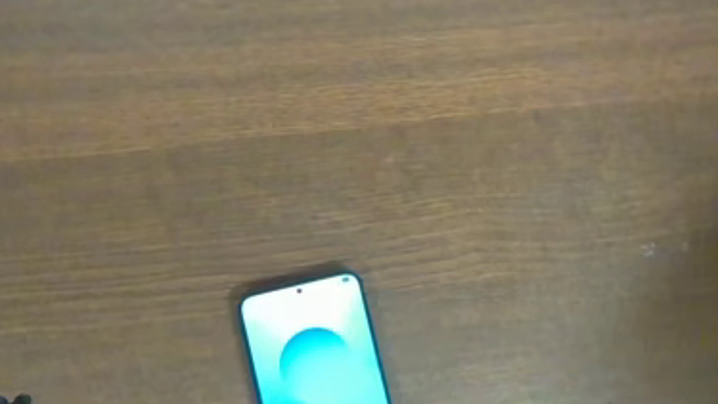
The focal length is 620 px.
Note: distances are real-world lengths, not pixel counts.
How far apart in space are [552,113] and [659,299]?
0.142 metres

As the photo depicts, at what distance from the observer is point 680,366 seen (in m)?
0.409

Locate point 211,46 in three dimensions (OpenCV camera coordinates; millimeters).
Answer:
(-95, -99, 397)

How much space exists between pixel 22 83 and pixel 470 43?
0.945ft

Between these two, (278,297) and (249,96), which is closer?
(278,297)

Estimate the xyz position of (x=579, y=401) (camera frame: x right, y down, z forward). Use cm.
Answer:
(13.9, 12.6, 39.4)

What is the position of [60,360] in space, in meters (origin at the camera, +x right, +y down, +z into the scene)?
(-0.174, 0.092, 0.350)

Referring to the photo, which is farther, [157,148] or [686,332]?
[686,332]

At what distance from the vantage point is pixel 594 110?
1.415 ft

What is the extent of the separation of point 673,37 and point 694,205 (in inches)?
4.77

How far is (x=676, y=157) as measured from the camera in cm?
43.5

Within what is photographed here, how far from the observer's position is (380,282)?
388mm

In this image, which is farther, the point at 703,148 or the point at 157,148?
the point at 703,148

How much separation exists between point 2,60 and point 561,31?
0.366 metres

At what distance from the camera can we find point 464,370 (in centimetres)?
38.6

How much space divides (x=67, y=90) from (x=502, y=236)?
288mm

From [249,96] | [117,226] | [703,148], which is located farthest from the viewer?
[703,148]

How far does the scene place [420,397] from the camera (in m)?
0.379

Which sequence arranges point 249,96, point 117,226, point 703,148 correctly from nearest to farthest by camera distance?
1. point 117,226
2. point 249,96
3. point 703,148

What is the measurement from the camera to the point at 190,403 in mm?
358

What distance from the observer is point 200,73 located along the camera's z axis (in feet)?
1.289

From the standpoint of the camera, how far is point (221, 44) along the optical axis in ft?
1.307

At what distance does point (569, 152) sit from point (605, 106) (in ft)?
0.143
